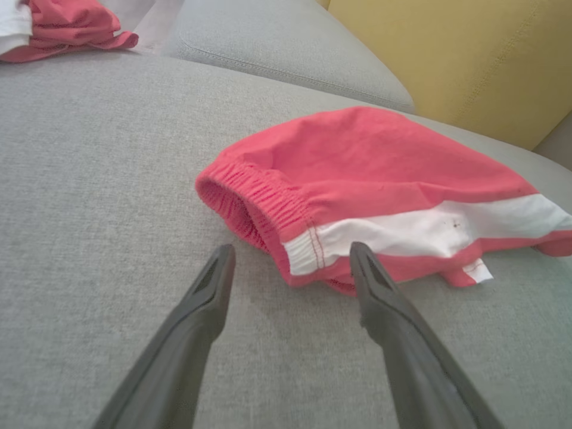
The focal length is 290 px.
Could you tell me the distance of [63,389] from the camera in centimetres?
10.9

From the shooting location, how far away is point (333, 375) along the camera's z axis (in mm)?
140

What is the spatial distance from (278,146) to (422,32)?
31.90 inches

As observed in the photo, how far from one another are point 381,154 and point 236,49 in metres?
0.455

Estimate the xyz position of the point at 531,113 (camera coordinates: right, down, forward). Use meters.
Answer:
(0.550, -0.227, 0.632)

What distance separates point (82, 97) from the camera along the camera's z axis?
0.232 metres

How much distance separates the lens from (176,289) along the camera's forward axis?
0.477ft

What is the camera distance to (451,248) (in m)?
0.179

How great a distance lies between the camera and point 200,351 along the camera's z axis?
70 millimetres

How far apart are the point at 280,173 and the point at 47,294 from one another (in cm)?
12.2

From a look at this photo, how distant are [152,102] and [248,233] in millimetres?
168

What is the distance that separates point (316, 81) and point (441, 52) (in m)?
0.342

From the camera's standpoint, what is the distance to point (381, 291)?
0.081 m

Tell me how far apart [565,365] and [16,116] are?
0.418m

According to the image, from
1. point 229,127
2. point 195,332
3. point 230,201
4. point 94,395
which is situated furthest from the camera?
point 229,127

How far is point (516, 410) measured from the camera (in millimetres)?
156

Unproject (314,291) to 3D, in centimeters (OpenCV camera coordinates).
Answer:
(1.6, 4.4, 16.7)

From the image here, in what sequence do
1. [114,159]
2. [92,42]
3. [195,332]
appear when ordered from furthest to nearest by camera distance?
[92,42], [114,159], [195,332]

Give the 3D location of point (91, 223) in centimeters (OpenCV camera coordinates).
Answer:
(-10.5, 0.5, 15.6)

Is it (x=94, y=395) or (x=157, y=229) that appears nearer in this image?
(x=94, y=395)

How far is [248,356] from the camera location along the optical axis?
135 mm

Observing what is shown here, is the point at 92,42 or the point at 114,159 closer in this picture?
the point at 114,159

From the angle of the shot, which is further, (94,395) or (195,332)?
(94,395)
